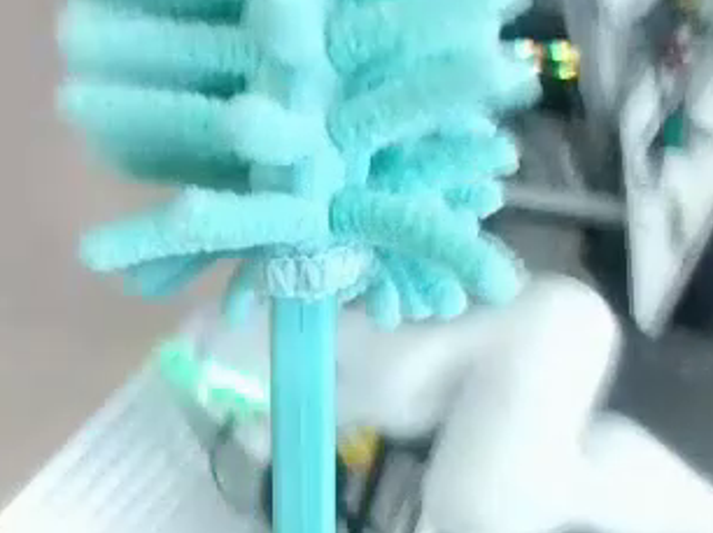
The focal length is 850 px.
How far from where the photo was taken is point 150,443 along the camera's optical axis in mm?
828

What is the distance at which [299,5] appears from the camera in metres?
0.122

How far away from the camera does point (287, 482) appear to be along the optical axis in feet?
0.409

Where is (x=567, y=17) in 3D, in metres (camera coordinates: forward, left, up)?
(1.638, -0.427, 0.510)

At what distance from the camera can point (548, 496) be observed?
68.4 centimetres

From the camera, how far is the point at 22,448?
1.810ft

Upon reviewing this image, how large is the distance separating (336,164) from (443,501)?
59.1 centimetres

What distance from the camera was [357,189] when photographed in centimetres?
13.0

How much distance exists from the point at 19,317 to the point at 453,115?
475mm

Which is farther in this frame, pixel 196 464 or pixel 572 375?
pixel 196 464

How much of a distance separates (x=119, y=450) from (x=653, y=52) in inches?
60.73

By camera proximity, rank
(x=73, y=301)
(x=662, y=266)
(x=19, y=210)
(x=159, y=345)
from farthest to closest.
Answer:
1. (x=662, y=266)
2. (x=159, y=345)
3. (x=73, y=301)
4. (x=19, y=210)

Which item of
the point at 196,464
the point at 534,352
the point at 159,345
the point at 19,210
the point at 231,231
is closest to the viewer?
the point at 231,231

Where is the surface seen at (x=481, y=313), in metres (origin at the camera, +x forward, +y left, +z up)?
(0.747, -0.111, -0.040)

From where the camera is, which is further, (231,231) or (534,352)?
(534,352)

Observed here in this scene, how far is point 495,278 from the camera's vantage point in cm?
14.0

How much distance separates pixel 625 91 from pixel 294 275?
1.756 m

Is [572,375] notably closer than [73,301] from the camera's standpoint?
No

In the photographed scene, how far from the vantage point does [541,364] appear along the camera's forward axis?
695 mm

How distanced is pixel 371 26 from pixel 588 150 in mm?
1780

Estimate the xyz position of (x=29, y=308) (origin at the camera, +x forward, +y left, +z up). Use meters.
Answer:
(0.544, 0.221, -0.025)

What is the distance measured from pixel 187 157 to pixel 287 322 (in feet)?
0.095

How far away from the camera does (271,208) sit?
0.121 metres
